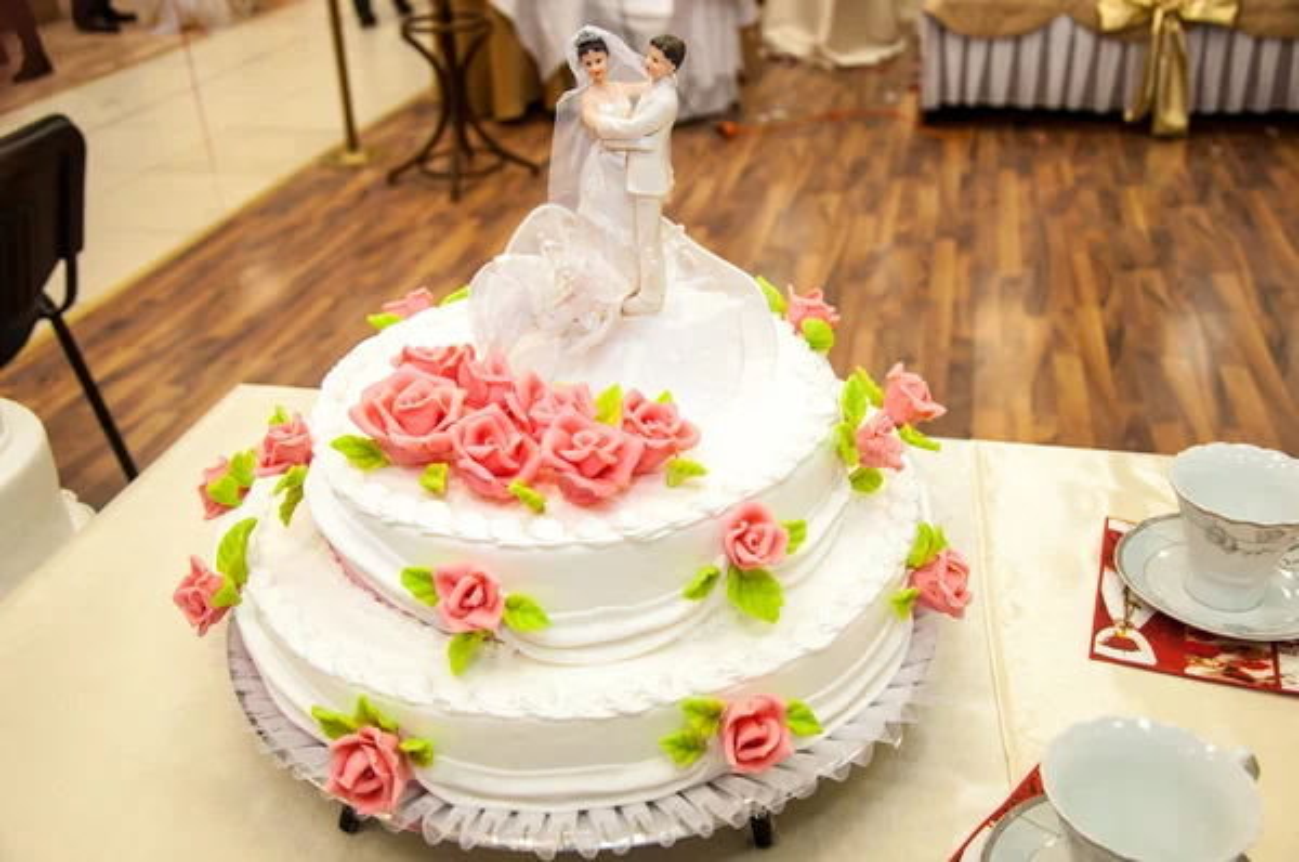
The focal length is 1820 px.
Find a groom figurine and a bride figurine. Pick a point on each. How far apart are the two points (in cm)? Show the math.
Groom figurine: pixel (648, 165), depth ≈ 100.9 cm
Bride figurine: pixel (609, 252), depth ≈ 104.3 cm
Gap across the image ≈ 5.0 cm
Depth gap = 104.3 − 100.9 = 3.4 cm
Total distance = √(gap across the image² + depth gap²) = √(5.0² + 3.4²) = 6.0 cm
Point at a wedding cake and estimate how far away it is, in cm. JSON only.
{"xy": [579, 527], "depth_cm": 96.0}
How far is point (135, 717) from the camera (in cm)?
109.1
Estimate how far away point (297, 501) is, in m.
1.09
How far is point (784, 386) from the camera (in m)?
1.09
